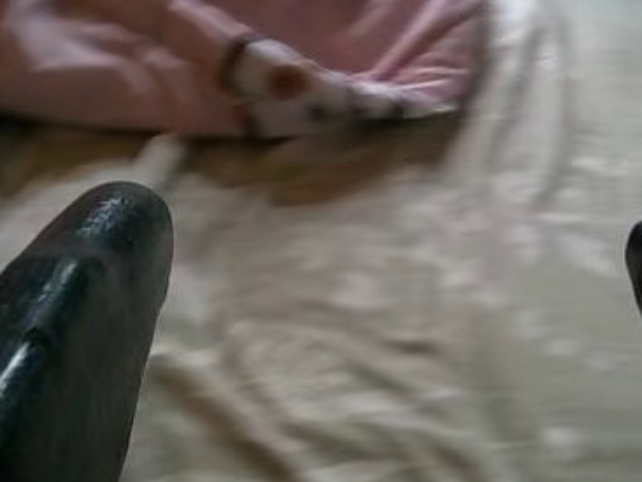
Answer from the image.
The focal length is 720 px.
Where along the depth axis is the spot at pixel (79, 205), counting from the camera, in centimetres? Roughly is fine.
Its depth is about 9 cm.
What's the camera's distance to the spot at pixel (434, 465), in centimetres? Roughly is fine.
37 cm or so.
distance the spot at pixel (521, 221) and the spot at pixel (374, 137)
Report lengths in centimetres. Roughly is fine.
Straight line: 12 cm.
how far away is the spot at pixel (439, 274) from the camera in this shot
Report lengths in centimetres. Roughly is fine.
45 cm.
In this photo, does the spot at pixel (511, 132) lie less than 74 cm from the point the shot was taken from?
yes
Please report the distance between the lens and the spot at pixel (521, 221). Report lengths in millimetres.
Looks like 485 mm.
